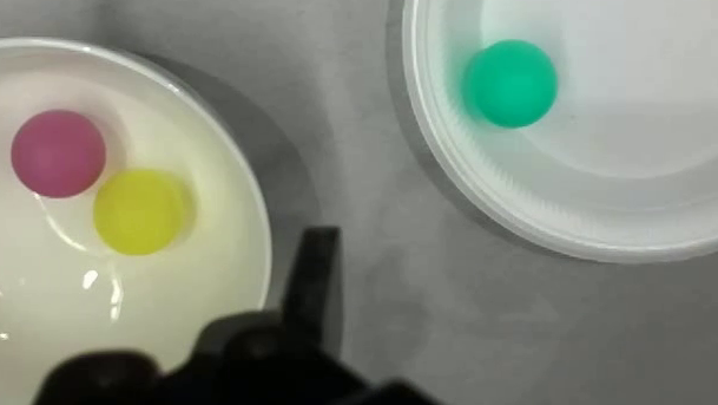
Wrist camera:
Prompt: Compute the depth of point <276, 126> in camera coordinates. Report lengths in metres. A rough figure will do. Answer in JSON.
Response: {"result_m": 0.42}

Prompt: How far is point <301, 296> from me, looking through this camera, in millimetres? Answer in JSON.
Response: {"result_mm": 131}

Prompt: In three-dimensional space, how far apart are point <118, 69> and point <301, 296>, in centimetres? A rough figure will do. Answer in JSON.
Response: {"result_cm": 25}

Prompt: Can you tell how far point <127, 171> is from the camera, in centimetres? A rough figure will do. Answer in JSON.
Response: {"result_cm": 40}

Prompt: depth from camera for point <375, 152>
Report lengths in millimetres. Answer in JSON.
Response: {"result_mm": 427}

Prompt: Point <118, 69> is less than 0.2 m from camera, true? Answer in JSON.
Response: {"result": false}

